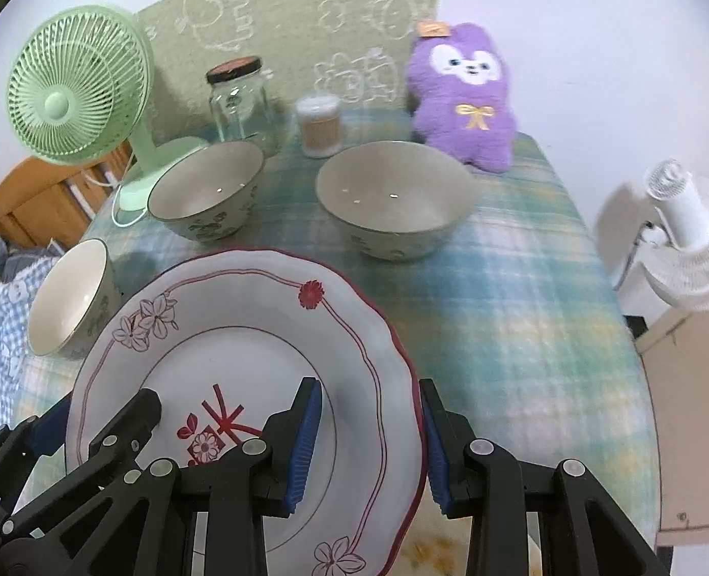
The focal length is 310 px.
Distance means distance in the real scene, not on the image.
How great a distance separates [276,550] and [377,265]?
22.6 centimetres

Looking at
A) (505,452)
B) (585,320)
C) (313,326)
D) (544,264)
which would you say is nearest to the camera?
(505,452)

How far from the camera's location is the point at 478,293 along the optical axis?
0.249 metres

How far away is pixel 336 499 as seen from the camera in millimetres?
95

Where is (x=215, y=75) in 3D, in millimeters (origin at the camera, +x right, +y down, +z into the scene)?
(-163, -250, 278)

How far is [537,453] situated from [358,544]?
0.538ft

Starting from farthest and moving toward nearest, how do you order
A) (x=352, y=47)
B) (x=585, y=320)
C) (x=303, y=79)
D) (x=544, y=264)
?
(x=303, y=79), (x=352, y=47), (x=544, y=264), (x=585, y=320)

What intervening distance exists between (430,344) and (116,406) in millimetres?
211

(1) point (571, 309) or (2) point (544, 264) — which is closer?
(1) point (571, 309)

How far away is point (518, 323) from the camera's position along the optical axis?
23.1 cm

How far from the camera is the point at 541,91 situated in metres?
0.361

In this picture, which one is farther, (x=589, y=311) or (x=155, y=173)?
(x=155, y=173)

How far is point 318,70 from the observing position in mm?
388

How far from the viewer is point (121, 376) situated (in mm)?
127

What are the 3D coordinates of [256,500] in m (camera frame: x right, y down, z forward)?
(-0.024, 0.050, 0.059)

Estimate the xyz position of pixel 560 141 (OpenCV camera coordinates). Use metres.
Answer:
(0.361, -0.269, 0.426)

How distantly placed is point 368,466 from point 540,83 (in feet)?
1.780

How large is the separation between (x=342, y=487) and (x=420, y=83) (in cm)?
40.4

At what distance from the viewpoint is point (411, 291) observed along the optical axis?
0.254 metres

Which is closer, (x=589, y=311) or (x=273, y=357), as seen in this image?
(x=273, y=357)

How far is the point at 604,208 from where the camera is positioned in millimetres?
520

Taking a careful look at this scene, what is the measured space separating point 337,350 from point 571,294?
243 mm

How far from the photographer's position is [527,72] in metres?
0.341
